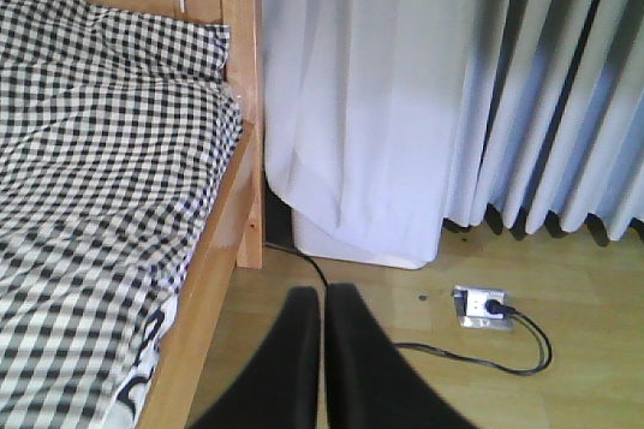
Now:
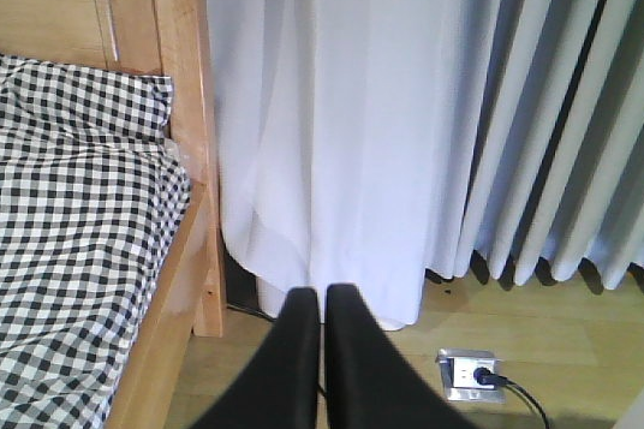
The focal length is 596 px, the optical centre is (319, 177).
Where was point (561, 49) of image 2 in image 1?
[570, 13]
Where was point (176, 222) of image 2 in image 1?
[231, 148]
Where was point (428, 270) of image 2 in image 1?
[446, 220]
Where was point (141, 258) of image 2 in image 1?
[208, 164]
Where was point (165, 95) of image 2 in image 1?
[223, 41]
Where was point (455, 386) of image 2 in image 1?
[468, 315]
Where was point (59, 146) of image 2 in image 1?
[139, 76]
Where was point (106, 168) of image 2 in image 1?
[178, 94]
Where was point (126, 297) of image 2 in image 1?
[199, 188]
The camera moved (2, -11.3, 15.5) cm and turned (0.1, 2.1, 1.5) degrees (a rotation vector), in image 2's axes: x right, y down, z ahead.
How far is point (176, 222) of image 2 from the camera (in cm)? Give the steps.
Match in image 1: (231, 148)
Lens distortion: small
Without the rotation = (231, 148) rotated by (-0.1, -2.1, -1.5) degrees = (208, 151)
Parallax in y = 151 - 222 = -71 px
Pixels from centre = 151 - 177 = -26 px
Depth = (focal length * move down - pixels from centre * move ahead) / parallax = (596 * (-11.3) - (-26) * 15.5) / (-71) = (-6734.8 - (-403)) / (-71) = -6331.8 / (-71) = 89.2 cm
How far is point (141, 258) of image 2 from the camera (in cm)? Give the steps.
Match in image 1: (208, 164)
Lens distortion: small
Without the rotation = (208, 164) rotated by (-0.1, -2.1, -1.5) degrees = (185, 168)
Parallax in y = 168 - 258 = -90 px
Pixels from centre = 168 - 177 = -9 px
Depth = (focal length * move down - pixels from centre * move ahead) / parallax = (596 * (-11.3) - (-9) * 15.5) / (-90) = (-6734.8 - (-139.5)) / (-90) = -6595.3 / (-90) = 73.3 cm
